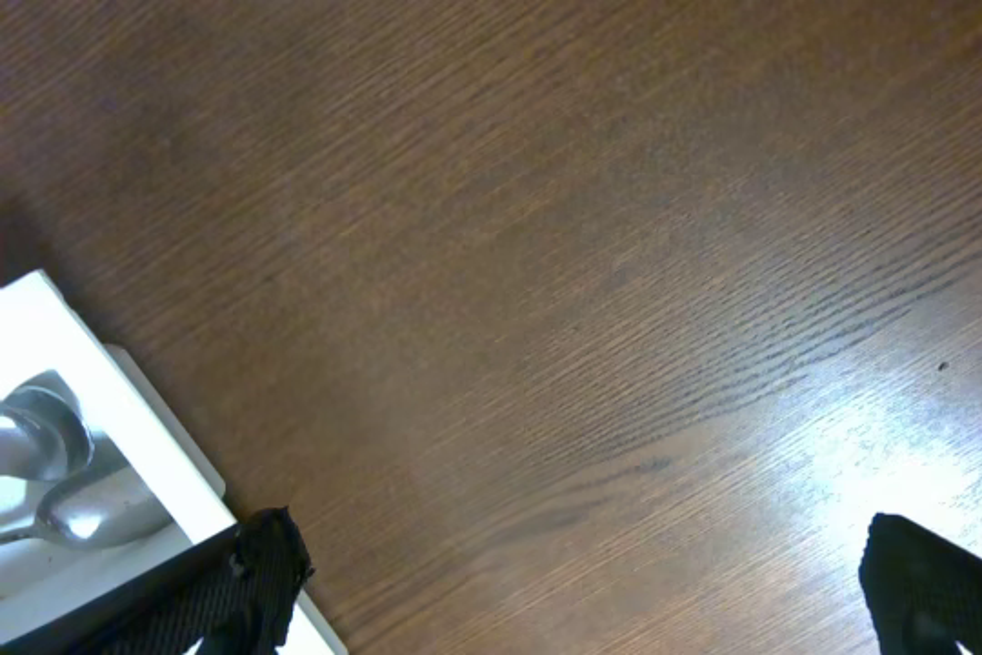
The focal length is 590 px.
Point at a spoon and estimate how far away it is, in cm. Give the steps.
Position in the image: (99, 510)
Edges: (60, 482), (94, 548)
Size in pixels = sqrt((94 - 60)^2 + (548 - 482)^2) = 74 px
True size: about 3.2 cm
Depth = focal length * true size / size in pixels = 590 * 3.2 / 74 = 25.5 cm
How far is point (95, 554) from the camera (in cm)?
26.3
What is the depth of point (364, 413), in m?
0.268
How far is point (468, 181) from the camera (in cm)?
25.0
